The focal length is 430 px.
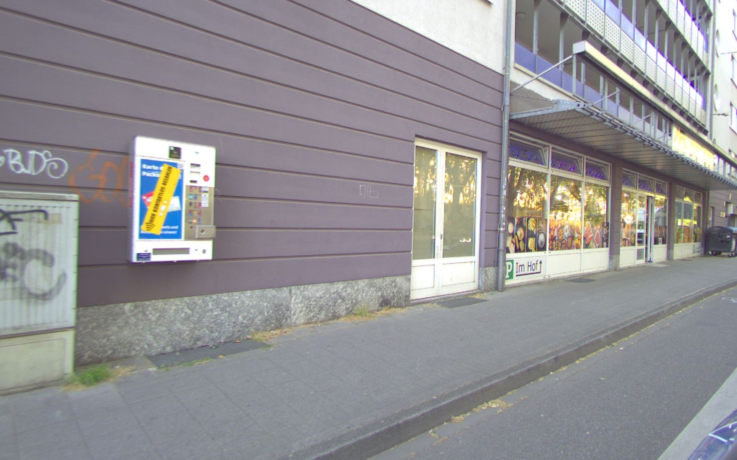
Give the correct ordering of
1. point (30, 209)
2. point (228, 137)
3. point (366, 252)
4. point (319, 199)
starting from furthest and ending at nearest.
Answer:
point (366, 252) > point (319, 199) > point (228, 137) > point (30, 209)

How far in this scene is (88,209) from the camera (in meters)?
3.62

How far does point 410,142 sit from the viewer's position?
20.3 feet

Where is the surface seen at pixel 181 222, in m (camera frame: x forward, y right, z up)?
(3.86, -1.66, 0.06)

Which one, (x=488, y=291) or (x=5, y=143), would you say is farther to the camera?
(x=488, y=291)

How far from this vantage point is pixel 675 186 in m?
16.3

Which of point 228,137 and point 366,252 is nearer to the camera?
point 228,137

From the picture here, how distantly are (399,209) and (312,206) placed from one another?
4.91 ft

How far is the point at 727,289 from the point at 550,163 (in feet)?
16.8

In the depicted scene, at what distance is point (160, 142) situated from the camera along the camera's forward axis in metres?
3.73

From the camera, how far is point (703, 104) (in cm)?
1954

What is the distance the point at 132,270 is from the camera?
3.85 m

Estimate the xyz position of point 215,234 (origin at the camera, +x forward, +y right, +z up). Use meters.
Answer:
(4.36, -1.53, -0.04)

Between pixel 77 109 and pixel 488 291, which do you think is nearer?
pixel 77 109

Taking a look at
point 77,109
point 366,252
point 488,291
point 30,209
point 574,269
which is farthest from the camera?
point 574,269

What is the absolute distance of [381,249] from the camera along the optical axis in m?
5.93

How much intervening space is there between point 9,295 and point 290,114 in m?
2.96

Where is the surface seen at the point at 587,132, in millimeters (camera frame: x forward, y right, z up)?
(9189, 4772, 2045)

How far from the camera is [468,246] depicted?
7574mm

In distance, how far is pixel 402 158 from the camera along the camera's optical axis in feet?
20.1

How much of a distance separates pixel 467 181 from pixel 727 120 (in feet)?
81.2

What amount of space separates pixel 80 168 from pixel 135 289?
1.08 metres

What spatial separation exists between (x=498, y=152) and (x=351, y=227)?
3.73m
